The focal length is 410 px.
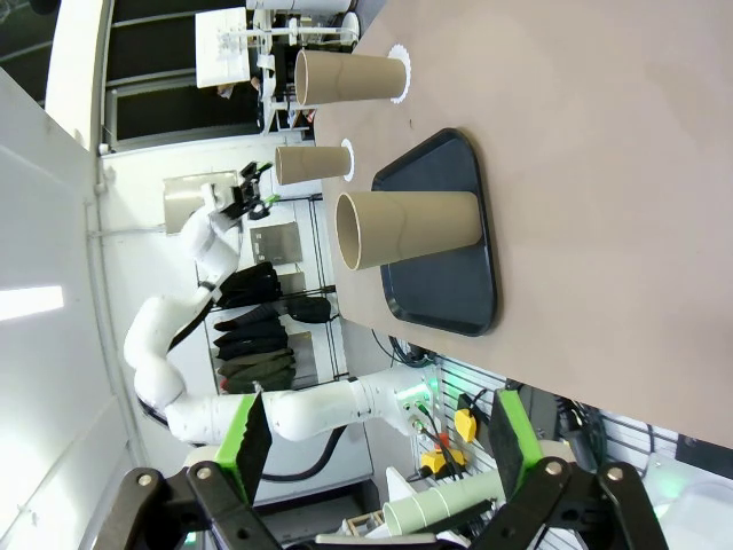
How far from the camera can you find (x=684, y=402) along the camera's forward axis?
0.808 ft

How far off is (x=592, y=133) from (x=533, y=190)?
9.7cm

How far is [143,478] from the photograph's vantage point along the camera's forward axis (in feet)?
0.318

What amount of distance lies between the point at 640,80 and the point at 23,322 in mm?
2945

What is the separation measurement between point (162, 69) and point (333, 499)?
5.584 metres

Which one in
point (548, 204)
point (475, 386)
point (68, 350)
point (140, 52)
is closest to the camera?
point (548, 204)

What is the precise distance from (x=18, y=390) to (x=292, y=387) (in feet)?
9.275

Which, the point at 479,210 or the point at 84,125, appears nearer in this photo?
the point at 479,210

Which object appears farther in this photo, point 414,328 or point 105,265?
point 105,265

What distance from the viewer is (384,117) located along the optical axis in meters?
0.681

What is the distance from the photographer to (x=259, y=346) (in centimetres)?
389.6

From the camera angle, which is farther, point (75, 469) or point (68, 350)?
point (68, 350)

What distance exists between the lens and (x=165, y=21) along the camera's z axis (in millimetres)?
3502

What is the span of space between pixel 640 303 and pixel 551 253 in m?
0.111

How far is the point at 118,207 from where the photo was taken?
3.640 m

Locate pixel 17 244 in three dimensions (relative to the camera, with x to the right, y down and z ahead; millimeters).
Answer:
(-2231, -282, 1960)

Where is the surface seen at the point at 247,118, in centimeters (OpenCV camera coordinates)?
(-129.5, -182.6, 409.3)

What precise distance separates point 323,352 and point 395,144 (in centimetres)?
383.2

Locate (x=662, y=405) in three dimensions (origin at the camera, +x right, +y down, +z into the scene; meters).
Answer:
(0.237, 0.093, 0.268)

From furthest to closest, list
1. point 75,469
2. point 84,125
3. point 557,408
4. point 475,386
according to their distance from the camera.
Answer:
point 84,125 → point 75,469 → point 475,386 → point 557,408

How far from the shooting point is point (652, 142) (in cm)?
24.6

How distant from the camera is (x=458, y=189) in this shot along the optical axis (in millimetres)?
507

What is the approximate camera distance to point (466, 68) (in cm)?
44.0
